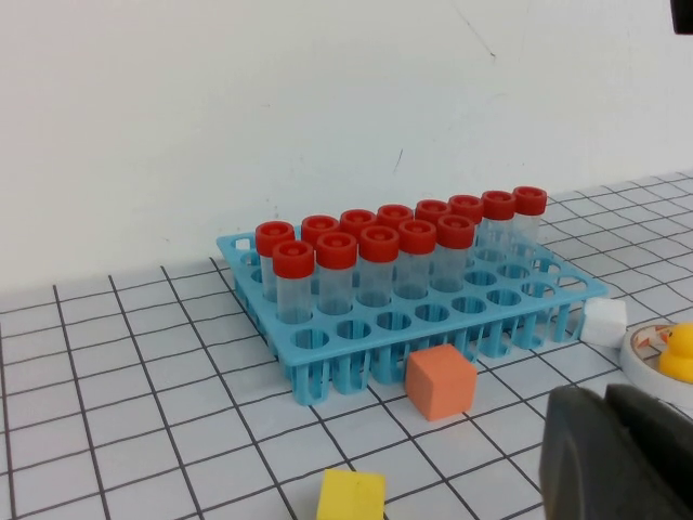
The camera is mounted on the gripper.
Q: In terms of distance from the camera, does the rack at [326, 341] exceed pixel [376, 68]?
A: Nope
